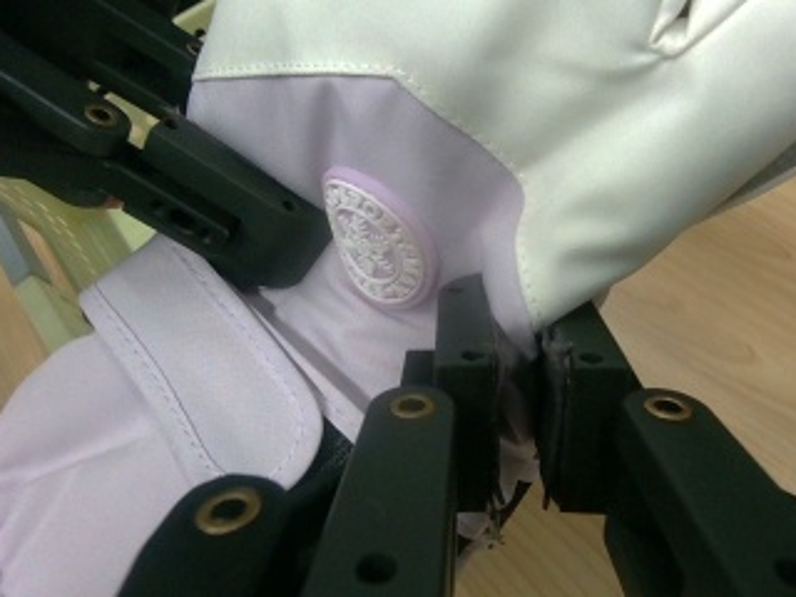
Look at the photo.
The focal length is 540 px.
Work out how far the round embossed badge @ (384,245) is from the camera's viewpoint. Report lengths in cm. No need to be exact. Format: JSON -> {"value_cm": 10}
